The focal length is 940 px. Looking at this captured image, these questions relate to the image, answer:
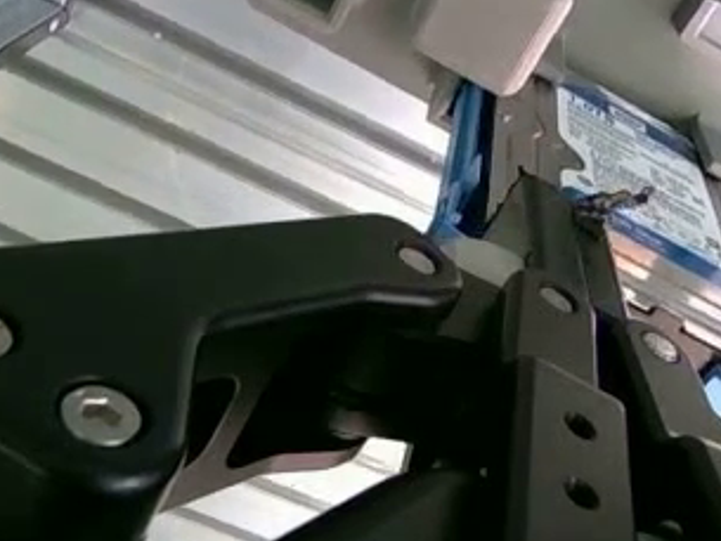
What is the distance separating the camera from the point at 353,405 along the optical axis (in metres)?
0.113

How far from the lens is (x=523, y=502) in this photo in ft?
0.255

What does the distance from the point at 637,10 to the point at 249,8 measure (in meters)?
0.142

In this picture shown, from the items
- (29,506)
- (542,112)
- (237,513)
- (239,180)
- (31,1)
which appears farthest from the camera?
(237,513)

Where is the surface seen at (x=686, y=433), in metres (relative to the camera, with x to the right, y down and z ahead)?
(0.038, 0.019, 0.104)

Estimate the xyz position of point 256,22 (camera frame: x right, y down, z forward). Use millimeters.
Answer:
(-38, -93, 358)

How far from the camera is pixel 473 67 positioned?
20.5 cm

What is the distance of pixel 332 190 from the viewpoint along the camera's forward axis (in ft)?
1.277

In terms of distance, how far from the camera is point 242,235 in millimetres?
105

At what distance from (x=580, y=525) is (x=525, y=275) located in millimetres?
49

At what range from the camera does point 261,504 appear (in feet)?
1.589

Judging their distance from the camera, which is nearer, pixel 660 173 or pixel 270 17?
pixel 660 173

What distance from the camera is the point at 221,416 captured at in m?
0.099

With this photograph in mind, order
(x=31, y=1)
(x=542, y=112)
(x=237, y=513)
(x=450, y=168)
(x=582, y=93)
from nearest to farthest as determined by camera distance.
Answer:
(x=450, y=168) → (x=542, y=112) → (x=582, y=93) → (x=31, y=1) → (x=237, y=513)

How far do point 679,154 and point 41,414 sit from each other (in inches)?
11.14

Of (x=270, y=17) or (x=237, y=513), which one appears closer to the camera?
(x=270, y=17)

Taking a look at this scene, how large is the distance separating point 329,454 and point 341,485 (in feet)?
1.209

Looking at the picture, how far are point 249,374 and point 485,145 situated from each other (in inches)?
6.48

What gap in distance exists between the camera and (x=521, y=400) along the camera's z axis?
0.091 metres

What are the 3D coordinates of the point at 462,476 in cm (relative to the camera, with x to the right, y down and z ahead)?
(1.0, 2.0, 8.9)

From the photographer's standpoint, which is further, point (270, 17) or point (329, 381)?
point (270, 17)

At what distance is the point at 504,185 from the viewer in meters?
0.230

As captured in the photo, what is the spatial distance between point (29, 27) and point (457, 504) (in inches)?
11.65
